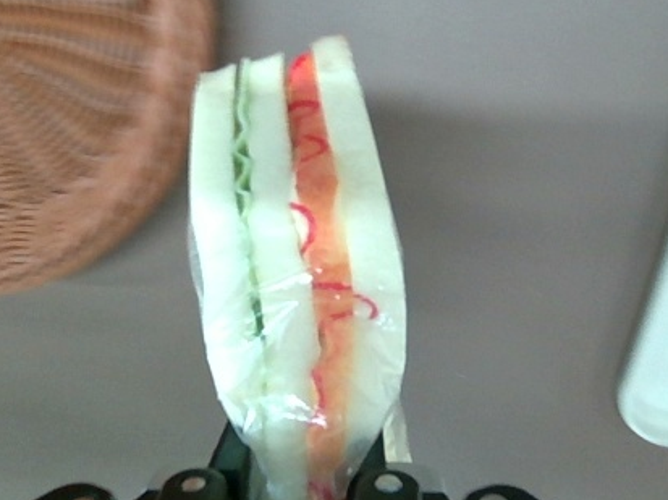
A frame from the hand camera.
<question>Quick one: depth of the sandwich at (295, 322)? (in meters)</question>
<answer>0.138 meters</answer>
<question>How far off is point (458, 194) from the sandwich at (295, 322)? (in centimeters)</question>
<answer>22.2 centimeters</answer>
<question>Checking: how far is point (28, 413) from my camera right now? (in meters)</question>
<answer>0.431 meters</answer>
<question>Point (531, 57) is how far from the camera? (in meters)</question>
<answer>0.310 meters</answer>
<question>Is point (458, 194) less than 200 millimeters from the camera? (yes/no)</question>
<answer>no</answer>
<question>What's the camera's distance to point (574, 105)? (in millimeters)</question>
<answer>317 millimeters</answer>
